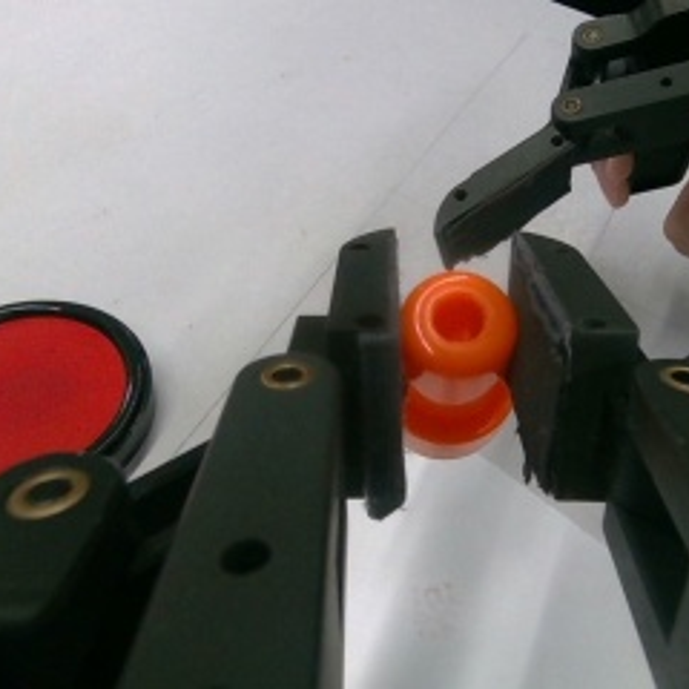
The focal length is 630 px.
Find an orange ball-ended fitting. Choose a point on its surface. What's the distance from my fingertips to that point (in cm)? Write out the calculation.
Where the fingertips would meet: at (438, 317), depth ≈ 10.8 cm
Orange ball-ended fitting: at (457, 314), depth ≈ 10.6 cm
Forward = object depth − fingertip depth = 10.6 − 10.8 = -0.2 cm
Right of the fingertips ≈ 0.3 cm
Down from the fingertips ≈ -0.1 cm
Distance = √(forward² + right² + down²) = √((-0.2)² + 0.3² + (-0.1)²) = 0.4 cm
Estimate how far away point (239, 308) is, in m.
0.226
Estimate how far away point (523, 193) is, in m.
0.154
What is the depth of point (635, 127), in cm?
15.5
